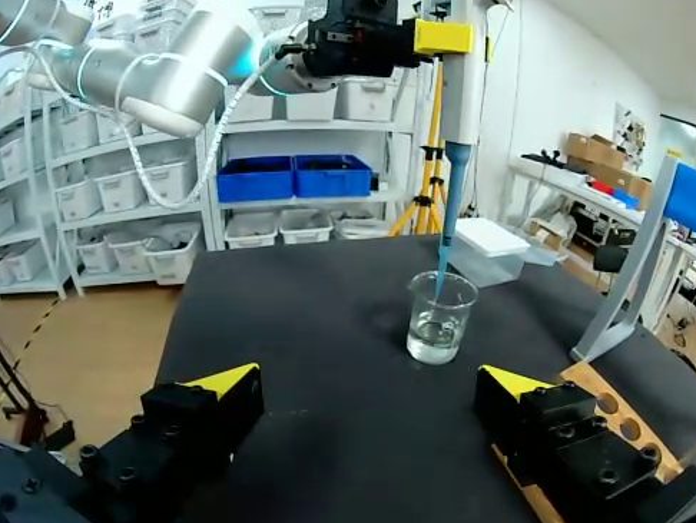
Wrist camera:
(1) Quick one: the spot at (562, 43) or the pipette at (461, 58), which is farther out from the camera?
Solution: the spot at (562, 43)
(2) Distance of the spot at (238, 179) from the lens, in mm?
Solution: 1495 millimetres
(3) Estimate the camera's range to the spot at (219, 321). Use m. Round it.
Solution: 0.35 metres
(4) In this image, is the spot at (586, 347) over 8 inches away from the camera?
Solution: yes
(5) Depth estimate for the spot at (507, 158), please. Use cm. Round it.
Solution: 245 centimetres
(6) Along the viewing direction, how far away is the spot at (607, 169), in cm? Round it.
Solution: 209 centimetres
